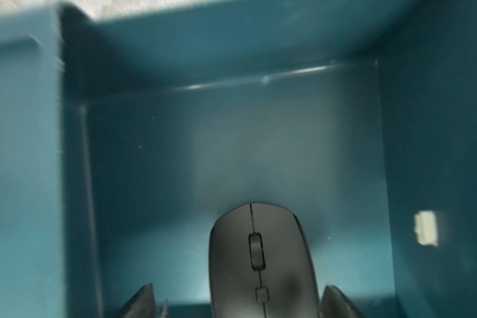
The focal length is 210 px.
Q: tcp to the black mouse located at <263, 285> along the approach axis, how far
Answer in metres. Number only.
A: 0.013
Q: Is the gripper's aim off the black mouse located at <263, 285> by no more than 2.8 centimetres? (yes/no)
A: yes
